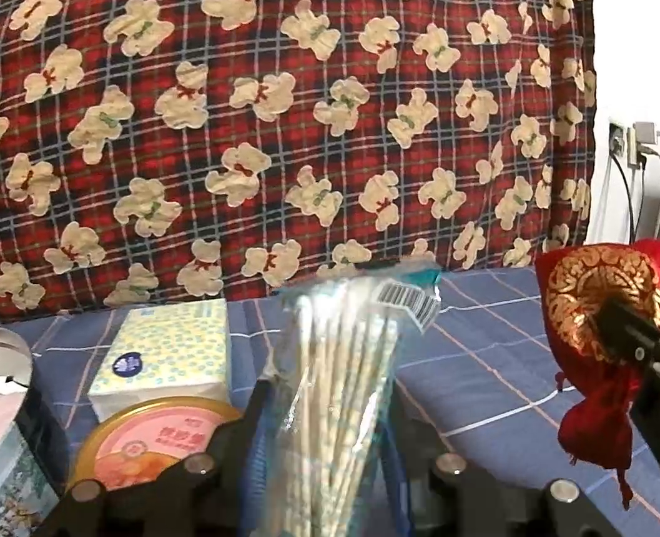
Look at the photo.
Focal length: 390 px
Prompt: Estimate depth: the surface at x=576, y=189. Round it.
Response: 0.57 meters

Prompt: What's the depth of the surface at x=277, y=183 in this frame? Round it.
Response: 0.44 meters

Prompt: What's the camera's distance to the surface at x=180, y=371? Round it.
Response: 0.22 meters

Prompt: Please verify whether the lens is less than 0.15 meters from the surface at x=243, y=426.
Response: yep

